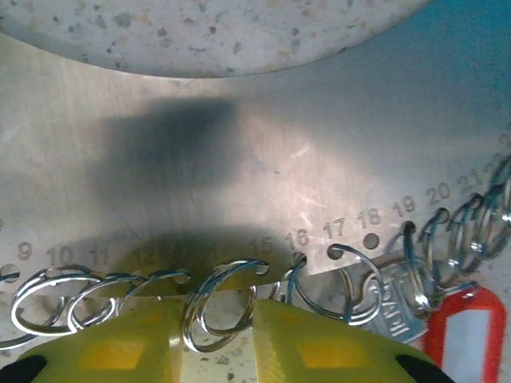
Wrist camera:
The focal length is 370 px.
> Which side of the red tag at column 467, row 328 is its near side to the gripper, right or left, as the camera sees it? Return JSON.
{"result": "left"}
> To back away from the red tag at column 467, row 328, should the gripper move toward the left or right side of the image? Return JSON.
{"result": "left"}
